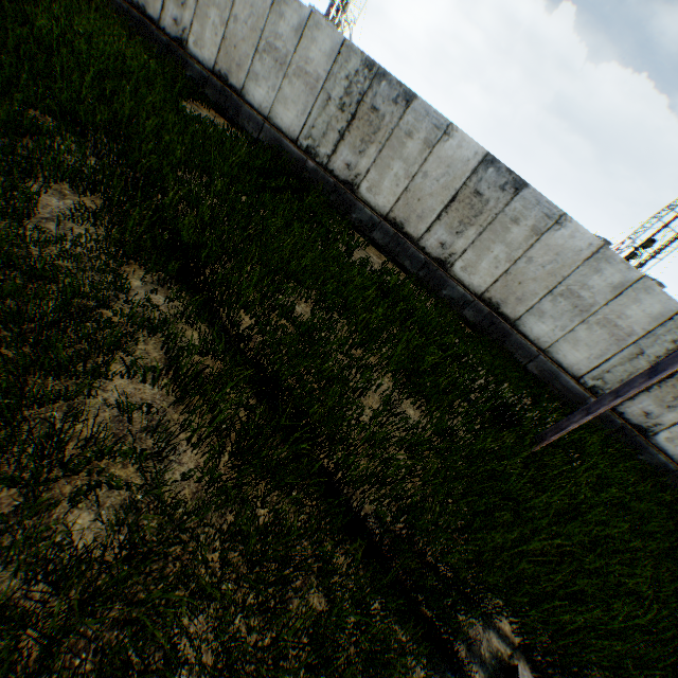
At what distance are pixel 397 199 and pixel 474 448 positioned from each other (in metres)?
7.35

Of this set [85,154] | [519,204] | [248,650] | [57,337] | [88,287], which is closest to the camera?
[248,650]

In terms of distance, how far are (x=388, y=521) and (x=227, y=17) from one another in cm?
1377

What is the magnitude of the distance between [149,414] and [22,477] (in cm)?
106

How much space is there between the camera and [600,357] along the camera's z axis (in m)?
9.34

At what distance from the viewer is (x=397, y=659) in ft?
9.08

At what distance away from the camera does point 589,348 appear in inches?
368

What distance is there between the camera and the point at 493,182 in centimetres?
889

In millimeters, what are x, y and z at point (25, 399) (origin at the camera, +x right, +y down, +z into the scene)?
(-2577, 502, 2791)

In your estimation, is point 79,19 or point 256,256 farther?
point 79,19

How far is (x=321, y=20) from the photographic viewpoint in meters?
9.15

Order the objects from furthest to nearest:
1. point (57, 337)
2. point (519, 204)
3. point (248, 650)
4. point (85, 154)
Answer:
point (519, 204) > point (85, 154) > point (57, 337) > point (248, 650)

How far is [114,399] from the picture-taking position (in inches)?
113

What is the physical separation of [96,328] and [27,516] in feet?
6.28

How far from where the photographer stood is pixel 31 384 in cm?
289

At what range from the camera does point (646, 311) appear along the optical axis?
8562 mm

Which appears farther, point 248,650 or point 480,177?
point 480,177

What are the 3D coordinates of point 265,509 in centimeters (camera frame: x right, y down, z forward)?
(-71, 163, 326)

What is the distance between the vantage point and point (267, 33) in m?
9.80

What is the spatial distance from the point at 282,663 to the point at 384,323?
509cm

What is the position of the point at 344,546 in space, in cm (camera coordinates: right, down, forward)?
(6, 210, 345)

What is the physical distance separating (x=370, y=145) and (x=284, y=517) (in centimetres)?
991

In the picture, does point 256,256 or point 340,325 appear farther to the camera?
point 340,325
